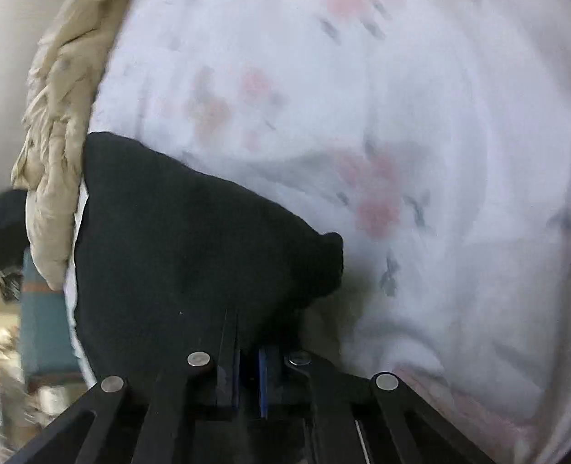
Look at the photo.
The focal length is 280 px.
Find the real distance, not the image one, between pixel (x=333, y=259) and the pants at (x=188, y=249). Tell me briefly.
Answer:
Straight-line distance, pixel (x=333, y=259) to the pants at (x=188, y=249): 3.5 inches.
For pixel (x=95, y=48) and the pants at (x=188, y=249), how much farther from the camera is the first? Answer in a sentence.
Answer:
The depth offset of pixel (x=95, y=48) relative to the pants at (x=188, y=249) is 14.1 inches.
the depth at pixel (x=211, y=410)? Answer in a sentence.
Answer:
The camera sees pixel (x=211, y=410) at a depth of 2.5 inches.
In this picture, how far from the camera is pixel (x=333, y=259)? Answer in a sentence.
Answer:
The range from the camera to pixel (x=333, y=259) is 4.3 inches.
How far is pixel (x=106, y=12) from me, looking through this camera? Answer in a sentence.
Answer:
The camera is separated from pixel (x=106, y=12) by 19.4 inches.
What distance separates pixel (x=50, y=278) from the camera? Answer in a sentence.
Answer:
Pixel (x=50, y=278) is at a depth of 28.7 inches.
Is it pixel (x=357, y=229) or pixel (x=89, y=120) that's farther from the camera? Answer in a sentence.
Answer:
Of pixel (x=357, y=229) and pixel (x=89, y=120), the more distant from the viewpoint is pixel (x=89, y=120).
